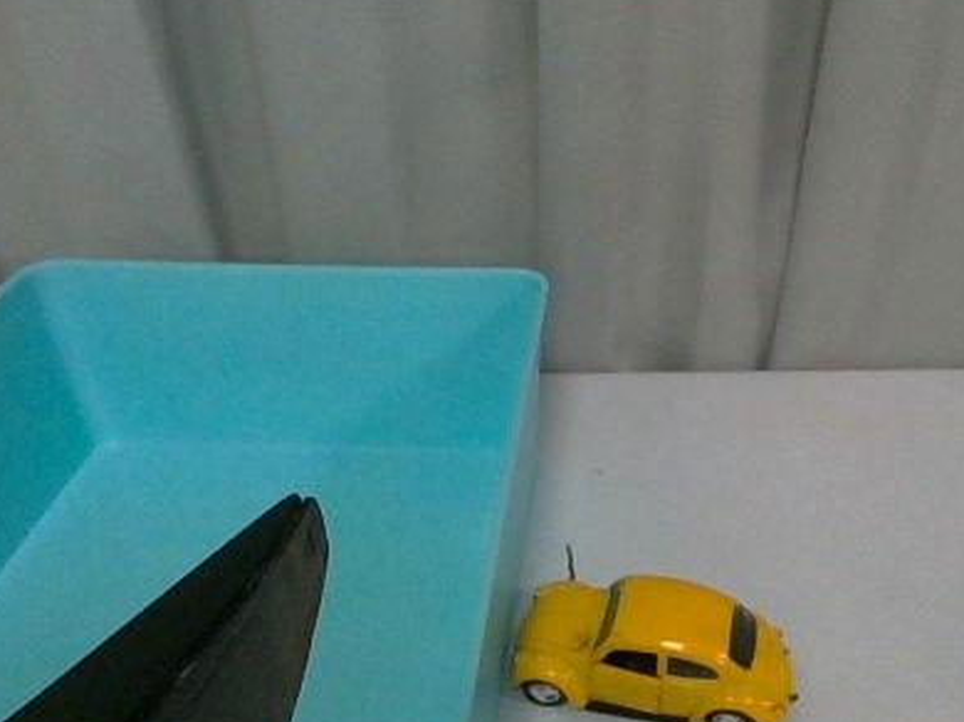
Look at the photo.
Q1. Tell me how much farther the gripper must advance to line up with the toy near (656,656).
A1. around 164 mm

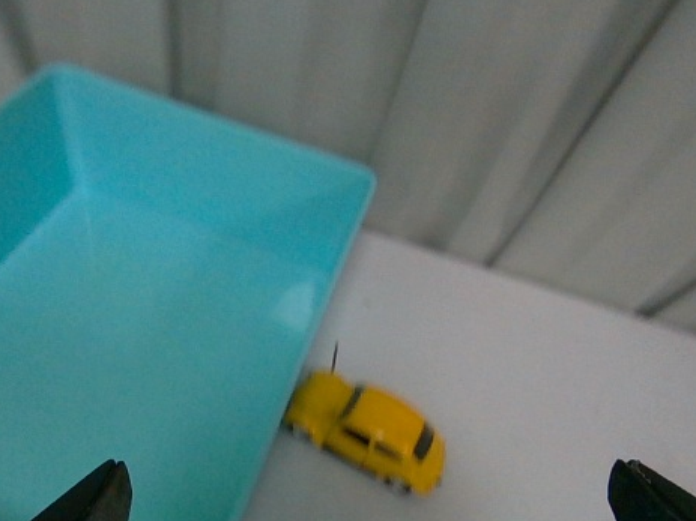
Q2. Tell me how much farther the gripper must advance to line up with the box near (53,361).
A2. around 248 mm

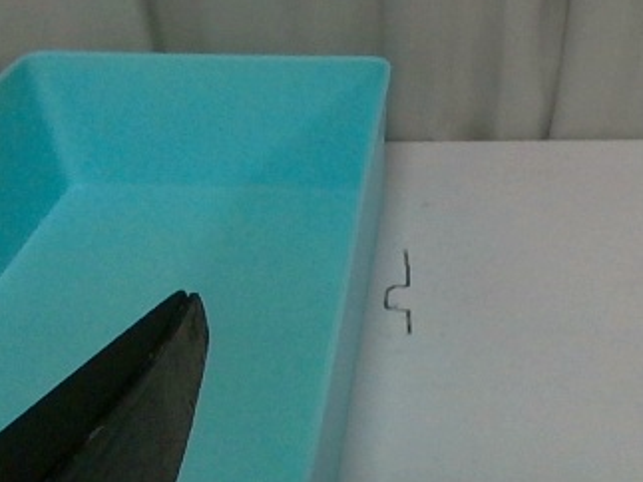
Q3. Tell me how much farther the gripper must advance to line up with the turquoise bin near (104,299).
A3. around 270 mm

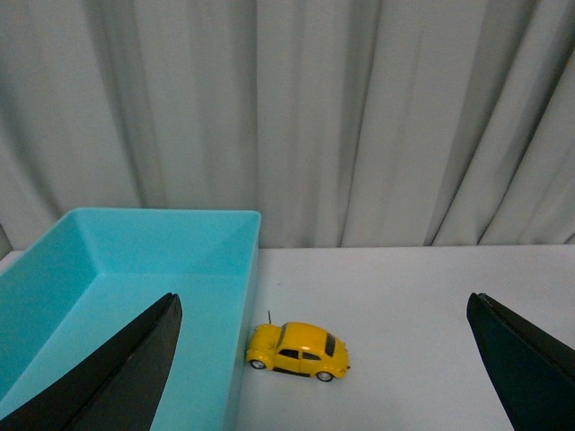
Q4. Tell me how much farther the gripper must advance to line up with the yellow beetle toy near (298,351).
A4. around 163 mm

